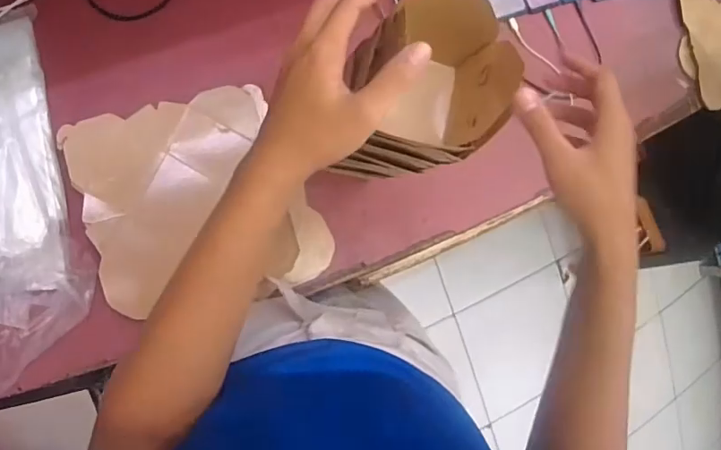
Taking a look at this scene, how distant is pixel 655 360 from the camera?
1.868 m

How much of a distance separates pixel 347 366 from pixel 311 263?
0.835 feet

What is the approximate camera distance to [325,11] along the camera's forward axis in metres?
0.373

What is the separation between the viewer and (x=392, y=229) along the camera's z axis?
722 mm

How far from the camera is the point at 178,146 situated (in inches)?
24.52

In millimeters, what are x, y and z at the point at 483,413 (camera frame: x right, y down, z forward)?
(373, 581, 1583)

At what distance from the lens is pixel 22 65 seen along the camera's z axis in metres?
0.571

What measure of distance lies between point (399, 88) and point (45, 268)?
503mm

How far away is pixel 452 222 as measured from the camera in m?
0.755

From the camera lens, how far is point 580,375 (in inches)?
15.74

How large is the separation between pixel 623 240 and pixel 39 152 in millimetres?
628

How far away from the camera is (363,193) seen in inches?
27.46

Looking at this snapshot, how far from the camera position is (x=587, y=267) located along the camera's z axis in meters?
0.384

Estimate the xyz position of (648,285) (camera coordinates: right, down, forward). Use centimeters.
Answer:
(105.0, 25.2, 182.0)

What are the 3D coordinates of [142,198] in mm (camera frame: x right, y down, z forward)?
(-254, -27, 610)
